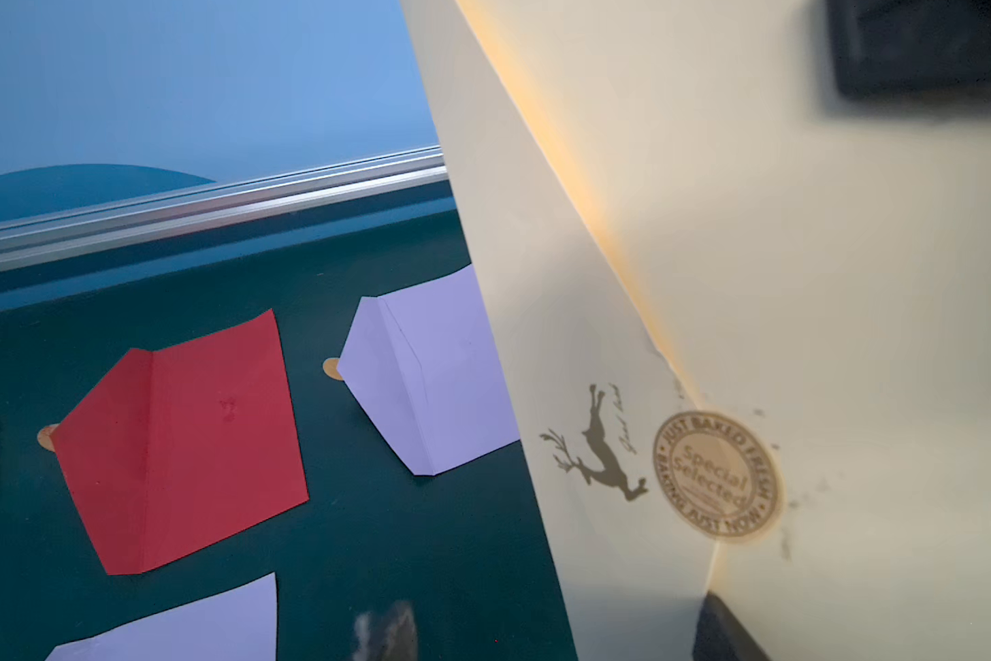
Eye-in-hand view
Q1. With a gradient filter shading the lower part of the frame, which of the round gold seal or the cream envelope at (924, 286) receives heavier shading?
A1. The round gold seal

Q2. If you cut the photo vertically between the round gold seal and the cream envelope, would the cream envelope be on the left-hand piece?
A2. No

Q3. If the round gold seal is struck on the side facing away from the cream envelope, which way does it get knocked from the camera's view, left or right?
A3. Right

